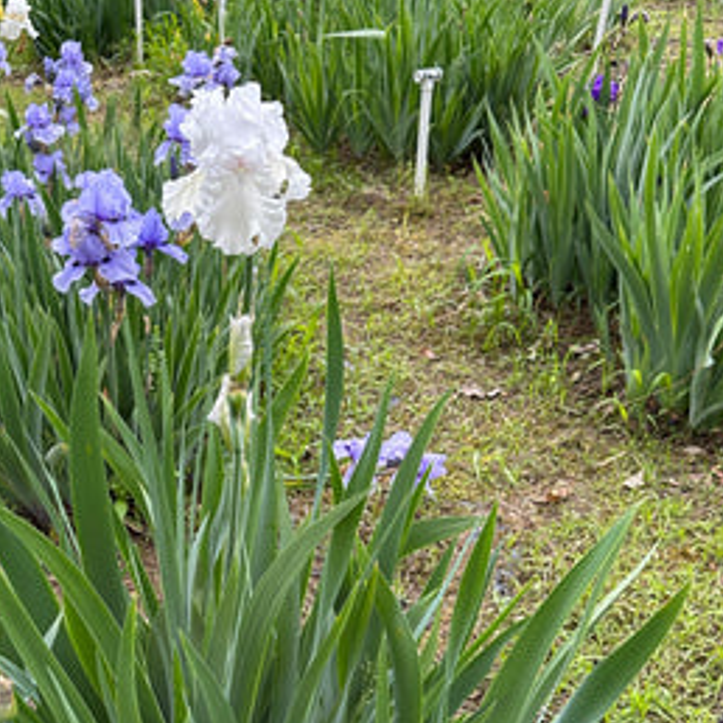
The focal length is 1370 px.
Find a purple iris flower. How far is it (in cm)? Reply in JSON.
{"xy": [99, 239], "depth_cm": 175.9}
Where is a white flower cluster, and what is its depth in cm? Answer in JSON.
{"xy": [236, 172], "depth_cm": 131.3}
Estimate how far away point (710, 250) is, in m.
2.246
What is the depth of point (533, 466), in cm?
247.9
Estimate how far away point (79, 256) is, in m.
1.759
